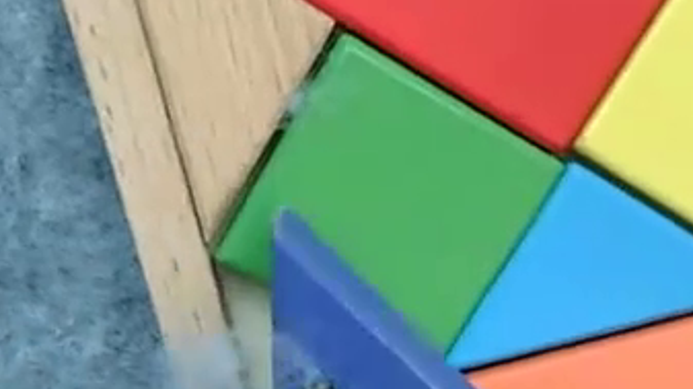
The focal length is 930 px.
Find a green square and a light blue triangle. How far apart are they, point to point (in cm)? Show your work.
Green square: pixel (424, 192), depth ≈ 12.6 cm
Light blue triangle: pixel (601, 264), depth ≈ 12.8 cm
Offset in the image plane ≈ 2.6 cm
Depth offset = 12.8 - 12.6 = 0.2 cm
Total distance = √(offset in the image plane² + depth offset²) = √(2.6² + 0.2²) = 2.6 cm
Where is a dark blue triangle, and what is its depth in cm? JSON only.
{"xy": [336, 326], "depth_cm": 12.5}
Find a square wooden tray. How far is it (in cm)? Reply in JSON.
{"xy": [194, 48], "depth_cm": 12.3}
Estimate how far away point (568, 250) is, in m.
0.128
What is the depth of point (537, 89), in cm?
12.4
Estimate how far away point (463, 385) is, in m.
0.127
